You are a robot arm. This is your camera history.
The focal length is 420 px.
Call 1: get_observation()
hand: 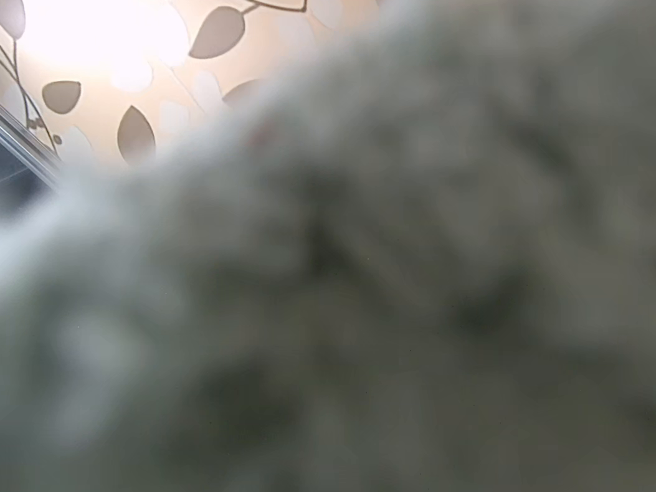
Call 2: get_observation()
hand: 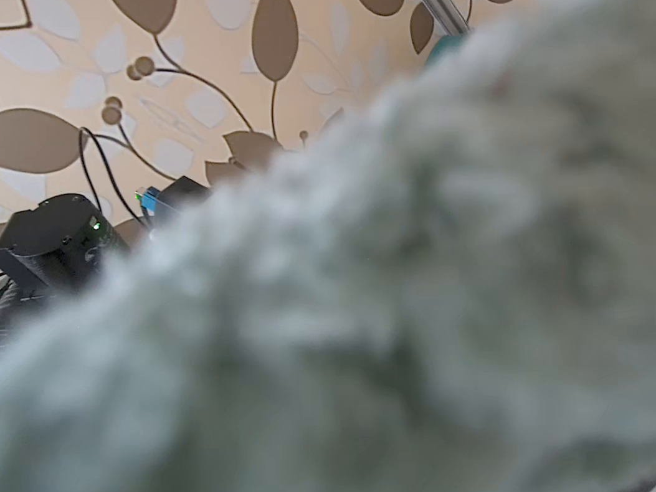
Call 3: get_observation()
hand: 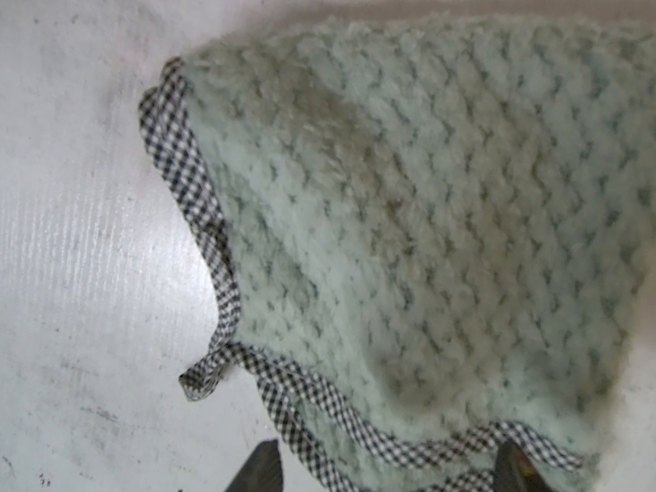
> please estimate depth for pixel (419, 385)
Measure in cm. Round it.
11 centimetres.
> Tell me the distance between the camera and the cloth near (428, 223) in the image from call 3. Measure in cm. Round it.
10 centimetres.
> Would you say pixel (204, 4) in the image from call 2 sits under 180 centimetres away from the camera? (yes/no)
Yes.
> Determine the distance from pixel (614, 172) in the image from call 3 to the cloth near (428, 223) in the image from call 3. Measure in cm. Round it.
4 centimetres.
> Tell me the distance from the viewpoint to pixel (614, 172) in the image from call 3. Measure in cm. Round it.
9 centimetres.
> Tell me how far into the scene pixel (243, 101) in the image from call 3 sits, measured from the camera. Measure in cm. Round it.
10 centimetres.
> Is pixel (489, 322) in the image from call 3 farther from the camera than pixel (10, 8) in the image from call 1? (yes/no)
No.
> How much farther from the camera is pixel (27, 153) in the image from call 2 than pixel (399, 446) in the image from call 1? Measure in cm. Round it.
69 centimetres.
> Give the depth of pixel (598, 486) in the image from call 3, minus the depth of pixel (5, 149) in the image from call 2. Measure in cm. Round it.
-62 centimetres.
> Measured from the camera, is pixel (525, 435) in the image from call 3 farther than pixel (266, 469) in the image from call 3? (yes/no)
Yes.
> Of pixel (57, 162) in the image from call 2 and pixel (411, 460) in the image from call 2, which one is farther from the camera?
Pixel (57, 162) in the image from call 2.
